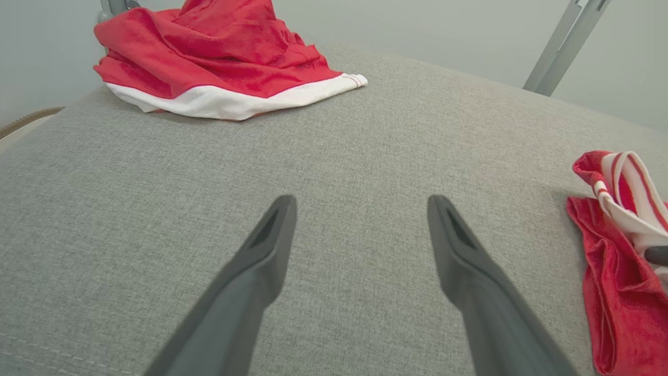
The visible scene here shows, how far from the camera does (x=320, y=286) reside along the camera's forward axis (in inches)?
7.61

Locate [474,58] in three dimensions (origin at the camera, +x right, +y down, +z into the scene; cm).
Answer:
(32.6, -30.3, 74.1)

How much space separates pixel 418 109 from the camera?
33.8 cm

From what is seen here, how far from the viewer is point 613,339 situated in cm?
18.0

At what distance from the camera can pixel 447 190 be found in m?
0.26

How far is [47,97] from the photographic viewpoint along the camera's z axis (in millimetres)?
599

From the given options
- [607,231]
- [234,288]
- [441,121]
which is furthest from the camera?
[441,121]

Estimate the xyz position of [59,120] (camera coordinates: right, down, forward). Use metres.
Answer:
(-0.228, -0.056, 0.275)

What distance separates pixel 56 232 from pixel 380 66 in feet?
1.19

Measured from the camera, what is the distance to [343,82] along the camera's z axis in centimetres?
34.1

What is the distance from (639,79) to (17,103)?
123.7 cm

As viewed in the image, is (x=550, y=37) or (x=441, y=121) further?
(x=550, y=37)

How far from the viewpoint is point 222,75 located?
0.983ft

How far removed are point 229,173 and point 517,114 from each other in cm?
33.0

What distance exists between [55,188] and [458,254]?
25.1 cm

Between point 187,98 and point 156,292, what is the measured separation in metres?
0.15

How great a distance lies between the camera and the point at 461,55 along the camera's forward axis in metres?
0.74

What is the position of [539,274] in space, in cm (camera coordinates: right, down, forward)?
(14.0, 5.9, 21.5)

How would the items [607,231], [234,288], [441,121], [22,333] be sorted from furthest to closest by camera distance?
1. [441,121]
2. [607,231]
3. [22,333]
4. [234,288]

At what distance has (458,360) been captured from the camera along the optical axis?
0.18m

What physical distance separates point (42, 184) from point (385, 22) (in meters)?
0.71

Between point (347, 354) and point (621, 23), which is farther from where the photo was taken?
point (621, 23)

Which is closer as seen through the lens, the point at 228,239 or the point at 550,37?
the point at 228,239
